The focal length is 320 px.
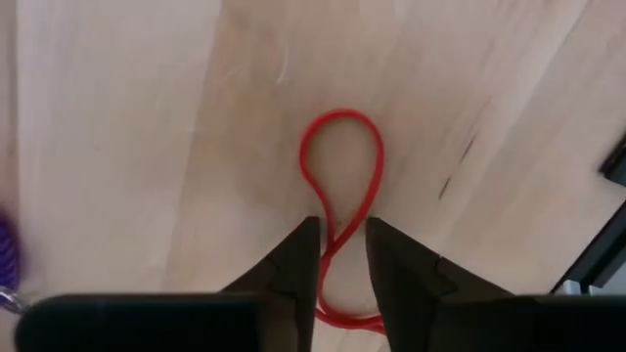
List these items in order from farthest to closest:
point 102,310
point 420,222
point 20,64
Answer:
point 420,222
point 20,64
point 102,310

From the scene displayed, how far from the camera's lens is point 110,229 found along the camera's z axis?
0.310 feet

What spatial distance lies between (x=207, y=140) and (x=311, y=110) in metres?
0.029

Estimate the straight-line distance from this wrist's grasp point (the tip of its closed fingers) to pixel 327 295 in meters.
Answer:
0.023

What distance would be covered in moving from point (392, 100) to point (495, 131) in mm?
32

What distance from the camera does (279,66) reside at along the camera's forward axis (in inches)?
3.08

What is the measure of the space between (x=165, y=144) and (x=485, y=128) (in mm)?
88

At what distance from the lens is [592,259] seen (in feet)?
0.362

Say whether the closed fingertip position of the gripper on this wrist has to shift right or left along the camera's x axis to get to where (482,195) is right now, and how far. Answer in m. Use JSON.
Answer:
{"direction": "right", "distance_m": 0.042}

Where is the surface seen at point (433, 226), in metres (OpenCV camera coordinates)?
(0.038, 0.015, 0.102)

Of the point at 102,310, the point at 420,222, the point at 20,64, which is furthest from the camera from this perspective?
the point at 420,222

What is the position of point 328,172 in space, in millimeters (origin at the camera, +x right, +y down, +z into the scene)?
(4, -2, 91)

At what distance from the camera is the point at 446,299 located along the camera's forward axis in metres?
0.056

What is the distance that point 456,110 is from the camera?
0.282 feet

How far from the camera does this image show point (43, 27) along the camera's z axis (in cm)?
7.1

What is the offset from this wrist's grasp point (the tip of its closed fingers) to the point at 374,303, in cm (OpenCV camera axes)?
(1.1, 2.6, 0.5)

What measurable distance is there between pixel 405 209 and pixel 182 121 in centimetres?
6.9

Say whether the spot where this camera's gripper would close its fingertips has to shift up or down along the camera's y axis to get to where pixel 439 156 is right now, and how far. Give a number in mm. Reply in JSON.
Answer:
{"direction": "up", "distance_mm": 25}

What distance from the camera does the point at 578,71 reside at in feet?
0.274

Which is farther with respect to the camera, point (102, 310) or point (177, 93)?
point (177, 93)

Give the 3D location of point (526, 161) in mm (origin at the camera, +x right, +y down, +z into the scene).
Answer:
(63, -5, 94)

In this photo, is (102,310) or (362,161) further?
(362,161)

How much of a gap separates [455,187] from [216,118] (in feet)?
0.236

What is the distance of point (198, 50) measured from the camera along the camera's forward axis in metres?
0.075

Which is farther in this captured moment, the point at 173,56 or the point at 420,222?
the point at 420,222

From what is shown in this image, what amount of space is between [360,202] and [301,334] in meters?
0.042

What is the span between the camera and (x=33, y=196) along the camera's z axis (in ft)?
0.290
